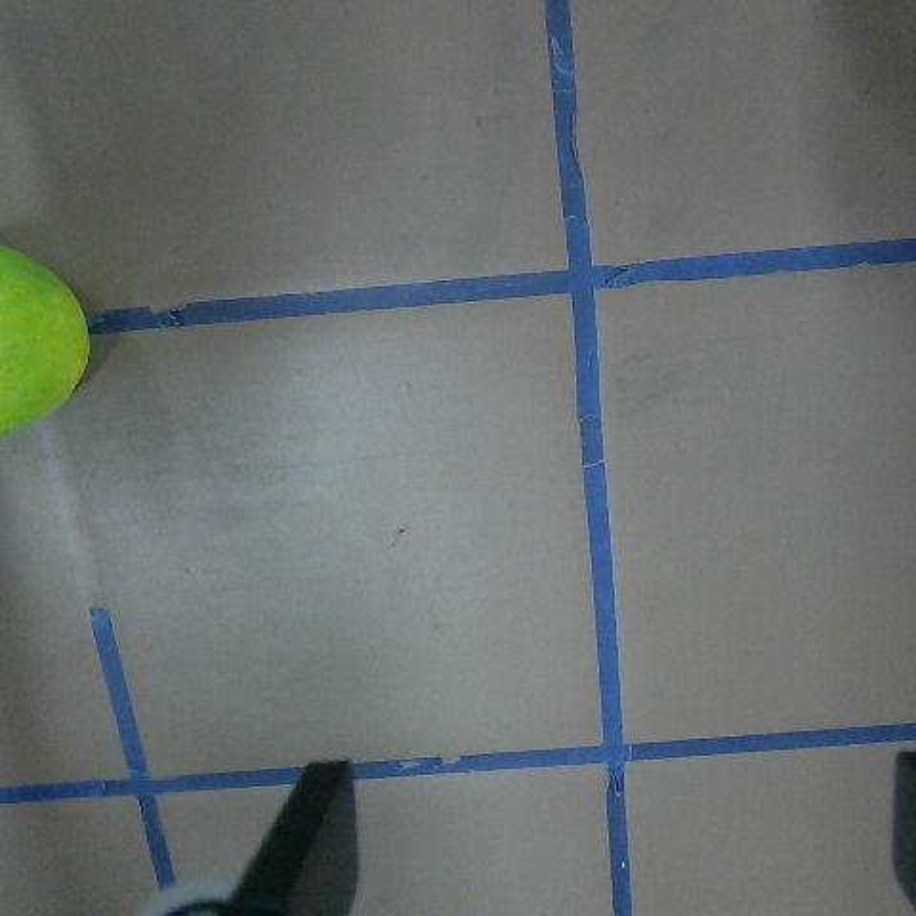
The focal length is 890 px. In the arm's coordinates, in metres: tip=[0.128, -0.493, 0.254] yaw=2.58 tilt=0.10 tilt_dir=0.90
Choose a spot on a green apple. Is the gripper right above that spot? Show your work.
Green apple: at (4, 390)
Spot straight below the gripper: (585, 469)
Offset right in the image ≈ -0.223 m
Offset up in the image ≈ 0.051 m
Image right, in the arm's axes = (cos(yaw), sin(yaw)) = (cos(2.58), sin(2.58)) = (-0.846, 0.533)
Image up, in the arm's axes = (-sin(yaw), cos(yaw)) = (-0.533, -0.846)
Move = offset right × image right + offset up × image up = -0.223 × (-0.846, 0.533) + 0.051 × (-0.533, -0.846) = (0.161, -0.162) m
New position = tip + move = (0.128, -0.493) + (0.161, -0.162) = (0.289, -0.655) m
Distance to move = √(0.161² + (-0.162)²) = 0.228 m
Lined up (within 0.02 m)? 0.228 ≥ 0.02, so no
